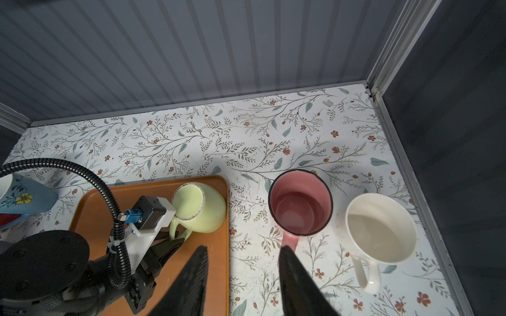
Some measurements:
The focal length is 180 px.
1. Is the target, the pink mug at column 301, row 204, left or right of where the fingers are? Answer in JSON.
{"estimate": "right"}
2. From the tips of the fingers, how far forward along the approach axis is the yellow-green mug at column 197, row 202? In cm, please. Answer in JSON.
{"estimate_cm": 16.0}
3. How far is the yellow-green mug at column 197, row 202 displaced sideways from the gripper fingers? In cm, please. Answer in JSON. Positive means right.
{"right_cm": -7.8}
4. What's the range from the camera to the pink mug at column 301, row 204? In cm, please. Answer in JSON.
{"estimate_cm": 34.5}
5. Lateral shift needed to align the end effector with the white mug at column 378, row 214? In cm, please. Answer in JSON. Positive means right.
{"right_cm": 20.8}
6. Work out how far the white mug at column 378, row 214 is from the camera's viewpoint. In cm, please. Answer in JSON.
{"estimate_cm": 27.8}
